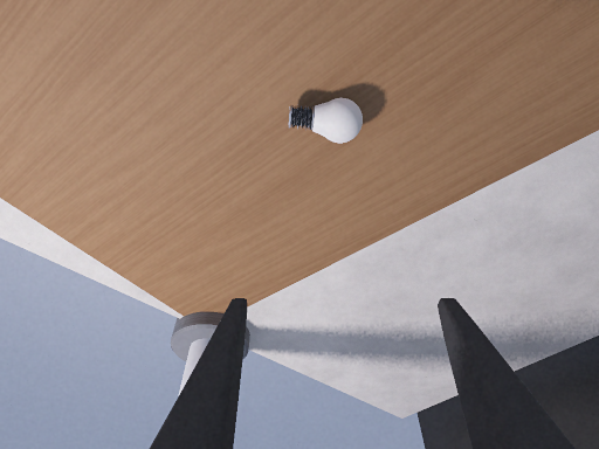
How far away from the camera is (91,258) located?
0.39 m

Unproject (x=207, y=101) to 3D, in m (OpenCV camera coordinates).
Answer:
(-0.066, -0.089, 0.282)

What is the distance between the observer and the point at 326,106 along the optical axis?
10.42 inches

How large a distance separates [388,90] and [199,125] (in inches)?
5.54

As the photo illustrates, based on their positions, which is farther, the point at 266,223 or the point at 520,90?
the point at 266,223

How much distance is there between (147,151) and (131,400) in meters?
2.03

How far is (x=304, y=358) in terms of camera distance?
0.50 metres

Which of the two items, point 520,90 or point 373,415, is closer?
point 520,90

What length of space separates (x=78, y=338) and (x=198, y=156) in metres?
1.62

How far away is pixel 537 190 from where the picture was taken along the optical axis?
0.33 m

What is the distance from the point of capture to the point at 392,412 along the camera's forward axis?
1.982 ft

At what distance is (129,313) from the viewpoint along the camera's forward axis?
59.13 inches

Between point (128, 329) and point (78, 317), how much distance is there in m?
0.18

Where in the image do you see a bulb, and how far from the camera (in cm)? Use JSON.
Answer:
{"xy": [329, 119], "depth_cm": 26.3}

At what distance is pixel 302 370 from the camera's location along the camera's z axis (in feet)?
1.72

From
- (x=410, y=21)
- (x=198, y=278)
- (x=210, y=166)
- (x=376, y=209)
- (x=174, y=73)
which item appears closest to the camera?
(x=410, y=21)

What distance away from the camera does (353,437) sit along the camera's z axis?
2.26 meters

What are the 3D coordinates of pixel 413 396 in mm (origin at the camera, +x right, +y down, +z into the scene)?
(167, 252, 572)
